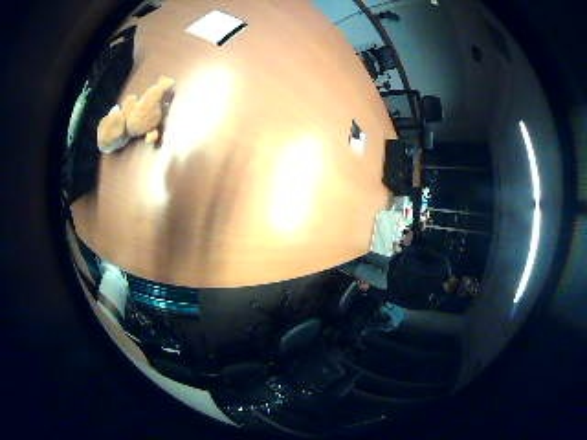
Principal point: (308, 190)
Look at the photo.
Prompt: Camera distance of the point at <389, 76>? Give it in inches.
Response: 66.1 in

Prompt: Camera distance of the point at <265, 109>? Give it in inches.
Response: 13.7 in

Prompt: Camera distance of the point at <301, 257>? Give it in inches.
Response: 19.0 in

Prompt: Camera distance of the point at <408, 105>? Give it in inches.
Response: 91.4 in

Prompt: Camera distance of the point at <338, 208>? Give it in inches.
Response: 24.6 in

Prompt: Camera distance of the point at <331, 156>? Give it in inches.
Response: 22.2 in

